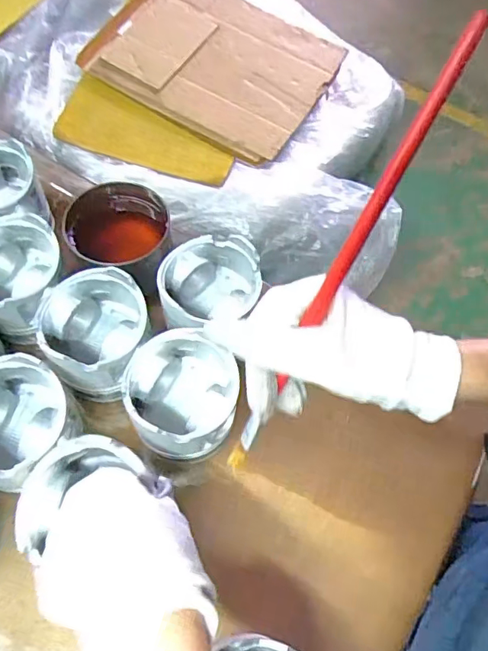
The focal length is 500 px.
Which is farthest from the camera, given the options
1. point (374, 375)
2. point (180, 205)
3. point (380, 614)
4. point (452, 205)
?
point (452, 205)

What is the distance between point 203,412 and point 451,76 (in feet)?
0.92

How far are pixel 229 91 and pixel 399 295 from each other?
79.2 cm

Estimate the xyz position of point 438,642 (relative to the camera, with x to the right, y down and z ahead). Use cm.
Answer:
(12.1, 19.7, 31.3)

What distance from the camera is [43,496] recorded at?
35.0cm

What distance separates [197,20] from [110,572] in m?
1.68

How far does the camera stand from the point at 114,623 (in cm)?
27.3

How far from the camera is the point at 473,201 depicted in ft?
5.73

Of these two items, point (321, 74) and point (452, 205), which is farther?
point (452, 205)

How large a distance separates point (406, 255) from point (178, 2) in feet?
3.50

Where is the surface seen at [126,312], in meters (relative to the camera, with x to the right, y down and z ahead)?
(-0.112, -0.013, 0.483)

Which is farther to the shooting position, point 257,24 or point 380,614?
point 257,24

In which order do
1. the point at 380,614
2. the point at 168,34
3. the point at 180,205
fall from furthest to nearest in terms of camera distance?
the point at 168,34, the point at 180,205, the point at 380,614

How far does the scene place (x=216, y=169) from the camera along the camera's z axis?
4.607 ft

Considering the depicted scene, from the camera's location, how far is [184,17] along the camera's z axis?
1.57 metres

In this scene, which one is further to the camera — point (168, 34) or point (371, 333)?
point (168, 34)

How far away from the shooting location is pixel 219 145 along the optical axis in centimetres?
143.2

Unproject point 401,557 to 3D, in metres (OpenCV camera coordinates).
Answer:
(0.129, 0.190, 0.413)

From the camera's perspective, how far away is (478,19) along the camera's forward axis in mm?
211

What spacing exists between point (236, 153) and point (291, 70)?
14.24 inches

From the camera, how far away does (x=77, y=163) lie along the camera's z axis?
1418 mm

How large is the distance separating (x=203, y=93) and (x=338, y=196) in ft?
1.63

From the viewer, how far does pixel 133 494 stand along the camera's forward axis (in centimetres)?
32.2
